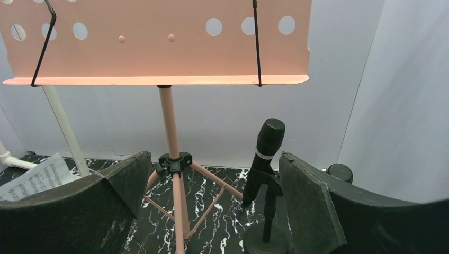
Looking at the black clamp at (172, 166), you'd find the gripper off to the right in this shot.
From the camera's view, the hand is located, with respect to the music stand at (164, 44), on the right.
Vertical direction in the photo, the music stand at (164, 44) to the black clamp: down.
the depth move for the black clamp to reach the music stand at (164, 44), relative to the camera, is closer
